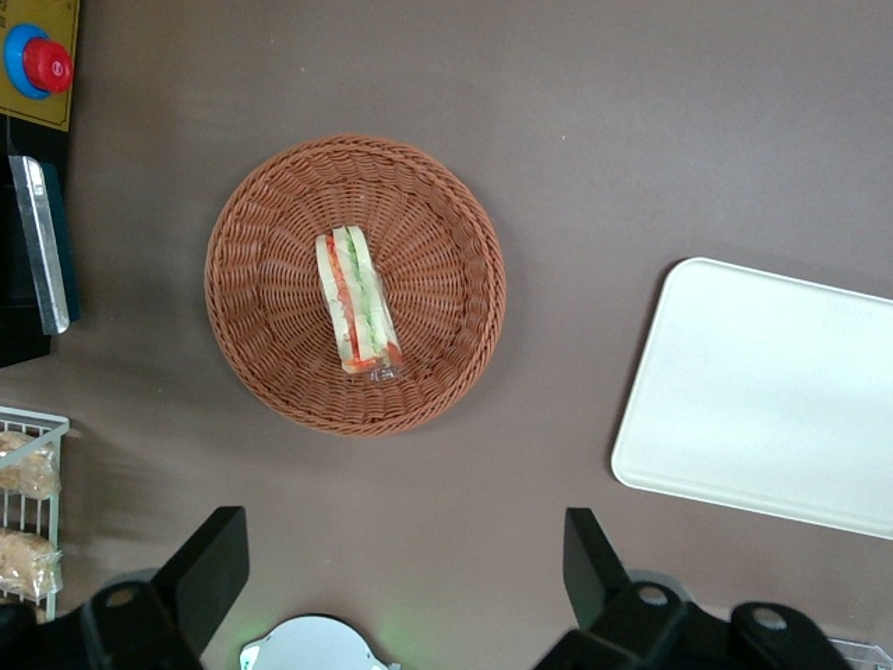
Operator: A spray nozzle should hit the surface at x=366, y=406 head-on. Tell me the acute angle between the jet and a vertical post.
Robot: 48 deg
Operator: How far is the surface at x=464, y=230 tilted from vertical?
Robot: 29 deg
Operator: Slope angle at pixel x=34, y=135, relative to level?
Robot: 84 deg
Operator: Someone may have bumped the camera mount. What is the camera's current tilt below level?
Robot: 78 deg
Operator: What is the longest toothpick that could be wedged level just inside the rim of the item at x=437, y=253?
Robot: 27.4 centimetres
